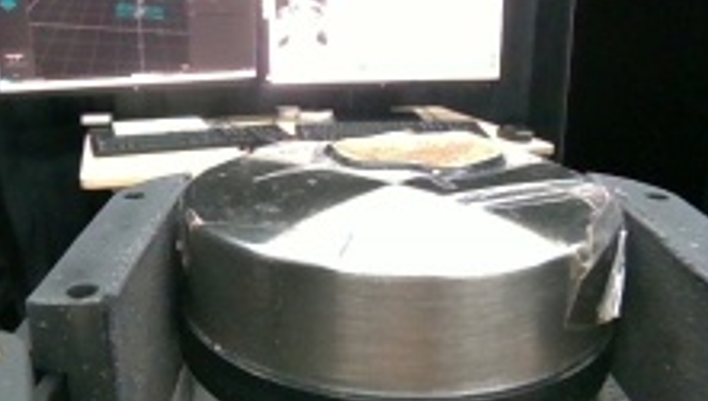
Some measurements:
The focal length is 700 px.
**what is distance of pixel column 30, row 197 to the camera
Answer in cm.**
199.5 centimeters or so.

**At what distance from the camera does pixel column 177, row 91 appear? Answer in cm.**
198.6 centimeters, roughly.

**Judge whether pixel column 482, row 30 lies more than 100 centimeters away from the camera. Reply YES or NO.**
YES

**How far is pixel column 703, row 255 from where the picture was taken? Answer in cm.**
Pixel column 703, row 255 sits about 7.9 centimeters away.

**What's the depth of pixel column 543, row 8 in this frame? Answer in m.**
The depth is 2.337 meters.

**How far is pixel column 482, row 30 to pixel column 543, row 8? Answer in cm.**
~46.0 centimeters

